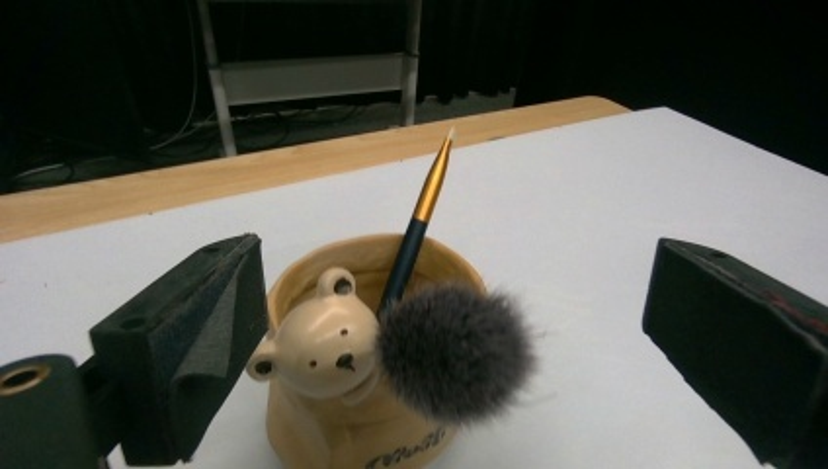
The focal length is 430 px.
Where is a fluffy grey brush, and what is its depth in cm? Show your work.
Pixel: (455, 344)
Endpoints: (390, 383), (524, 323)
Span in pixels = √((524 - 390)² + (383 - 323)²) = 147 px
Actual span ≈ 2.4 cm
Distance from the camera = focal length · actual span / span in pixels = 430 · 2.4 / 147 = 7.0 cm
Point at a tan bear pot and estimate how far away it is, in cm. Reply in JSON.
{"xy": [329, 432], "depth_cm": 13.3}
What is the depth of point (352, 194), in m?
0.333
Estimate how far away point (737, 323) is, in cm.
7.1
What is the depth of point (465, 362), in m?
0.066
